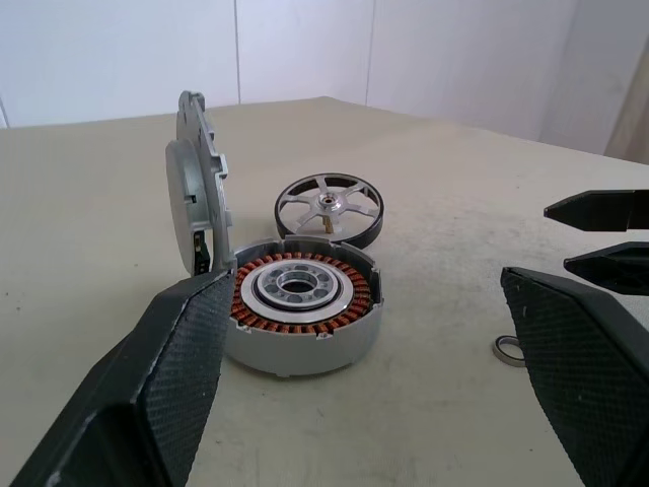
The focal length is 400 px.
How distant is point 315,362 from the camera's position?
17.9 cm

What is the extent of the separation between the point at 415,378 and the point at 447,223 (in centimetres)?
18.2

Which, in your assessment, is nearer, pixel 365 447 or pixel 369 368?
pixel 365 447

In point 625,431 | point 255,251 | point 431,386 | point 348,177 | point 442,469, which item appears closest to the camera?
point 625,431

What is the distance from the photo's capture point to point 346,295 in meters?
0.21

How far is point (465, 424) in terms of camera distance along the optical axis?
168mm

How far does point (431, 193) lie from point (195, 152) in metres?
0.29

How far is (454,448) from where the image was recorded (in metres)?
0.16

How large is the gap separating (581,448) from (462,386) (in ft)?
0.39

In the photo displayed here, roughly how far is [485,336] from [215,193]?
16.3cm

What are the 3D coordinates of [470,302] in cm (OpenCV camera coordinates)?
(8.8, 3.6, 24.5)

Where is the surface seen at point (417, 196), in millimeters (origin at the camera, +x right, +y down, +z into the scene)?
(89, -46, 390)

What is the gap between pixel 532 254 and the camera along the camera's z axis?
0.986 feet

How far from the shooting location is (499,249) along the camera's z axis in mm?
305

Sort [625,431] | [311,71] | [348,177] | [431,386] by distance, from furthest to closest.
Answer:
[311,71]
[348,177]
[431,386]
[625,431]

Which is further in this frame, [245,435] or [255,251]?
[255,251]

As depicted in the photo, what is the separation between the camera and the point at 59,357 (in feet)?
0.61

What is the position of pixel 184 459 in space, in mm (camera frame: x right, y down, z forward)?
(-25, 38, 69)

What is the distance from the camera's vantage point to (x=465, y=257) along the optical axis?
292 millimetres

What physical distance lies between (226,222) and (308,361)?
7.7 centimetres

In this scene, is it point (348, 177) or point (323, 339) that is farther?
point (348, 177)

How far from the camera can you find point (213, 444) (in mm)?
153
